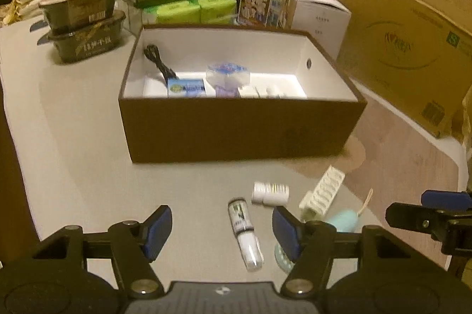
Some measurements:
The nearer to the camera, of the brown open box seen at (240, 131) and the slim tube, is the slim tube.
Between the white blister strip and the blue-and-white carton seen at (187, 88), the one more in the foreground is the white blister strip.
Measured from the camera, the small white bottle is 0.337 metres away.
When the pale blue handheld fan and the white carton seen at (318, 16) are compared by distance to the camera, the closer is the pale blue handheld fan.
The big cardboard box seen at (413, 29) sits 0.435 metres from the camera.
